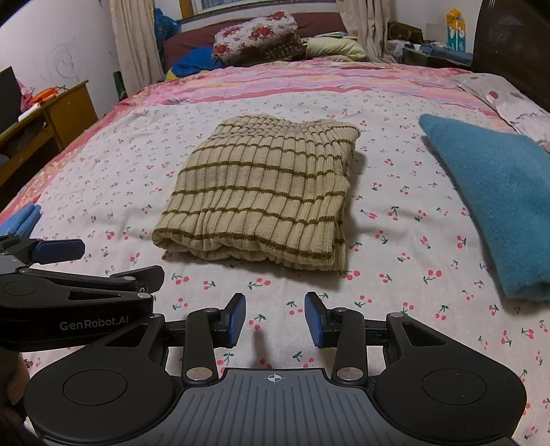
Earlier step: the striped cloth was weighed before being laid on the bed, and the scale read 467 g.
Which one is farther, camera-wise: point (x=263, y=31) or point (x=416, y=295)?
point (x=263, y=31)
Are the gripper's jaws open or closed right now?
They're open.
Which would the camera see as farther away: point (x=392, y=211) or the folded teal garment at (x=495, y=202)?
point (x=392, y=211)
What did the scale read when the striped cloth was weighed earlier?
The scale read 467 g.
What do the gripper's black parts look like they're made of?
Black plastic, by the look of it.
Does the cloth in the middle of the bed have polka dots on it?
No, it has wavy stripes.
